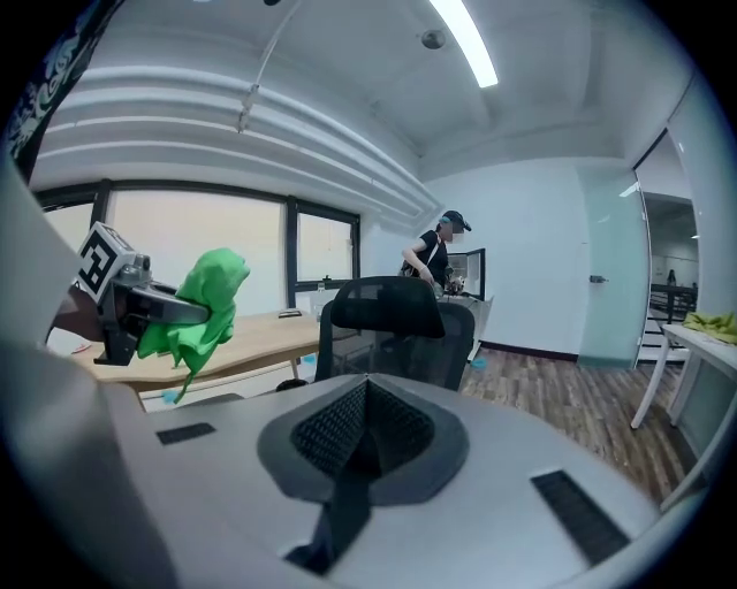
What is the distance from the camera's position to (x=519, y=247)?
1.708 m

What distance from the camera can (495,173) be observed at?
1.784m

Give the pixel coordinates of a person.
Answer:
[435,262]

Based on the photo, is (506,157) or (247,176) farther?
(506,157)

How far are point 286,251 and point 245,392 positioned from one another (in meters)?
1.324

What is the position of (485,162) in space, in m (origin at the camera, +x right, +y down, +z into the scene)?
(1.611, -1.800, 1.851)

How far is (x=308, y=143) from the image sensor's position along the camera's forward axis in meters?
1.030

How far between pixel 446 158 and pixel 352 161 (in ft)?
6.162

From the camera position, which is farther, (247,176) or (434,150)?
(434,150)

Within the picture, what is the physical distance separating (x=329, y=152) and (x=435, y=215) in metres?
1.841

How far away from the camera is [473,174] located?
1.989 metres

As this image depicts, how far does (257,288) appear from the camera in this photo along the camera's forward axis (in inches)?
55.49

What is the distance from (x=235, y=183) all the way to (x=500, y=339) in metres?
3.321

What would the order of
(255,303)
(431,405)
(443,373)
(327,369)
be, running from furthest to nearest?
1. (255,303)
2. (327,369)
3. (443,373)
4. (431,405)

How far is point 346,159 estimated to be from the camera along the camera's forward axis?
1.296m

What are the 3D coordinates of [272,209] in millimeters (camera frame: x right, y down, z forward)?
(-949, -768, 1443)

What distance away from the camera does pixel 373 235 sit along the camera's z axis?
205.5 centimetres

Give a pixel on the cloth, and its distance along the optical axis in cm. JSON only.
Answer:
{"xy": [218, 278], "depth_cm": 17.4}

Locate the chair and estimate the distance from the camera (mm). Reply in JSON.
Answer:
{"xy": [397, 328], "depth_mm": 506}

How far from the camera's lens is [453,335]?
452 millimetres
